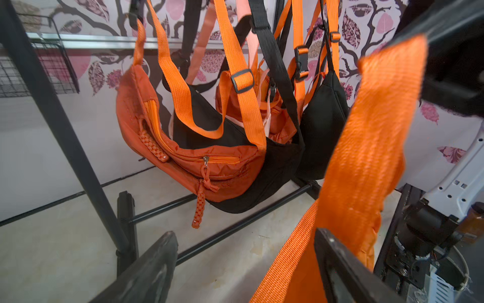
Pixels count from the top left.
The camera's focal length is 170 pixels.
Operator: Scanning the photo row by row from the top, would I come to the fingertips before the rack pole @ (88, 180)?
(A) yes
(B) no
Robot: (B)
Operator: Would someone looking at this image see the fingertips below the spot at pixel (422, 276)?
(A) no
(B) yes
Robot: (A)
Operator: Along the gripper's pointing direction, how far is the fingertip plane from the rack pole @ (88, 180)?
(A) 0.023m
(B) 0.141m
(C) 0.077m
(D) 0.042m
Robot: (B)
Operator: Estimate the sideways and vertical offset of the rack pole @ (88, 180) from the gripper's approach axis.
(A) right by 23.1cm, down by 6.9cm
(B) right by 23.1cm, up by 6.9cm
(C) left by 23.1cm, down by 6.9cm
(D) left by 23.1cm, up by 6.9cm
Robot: (C)
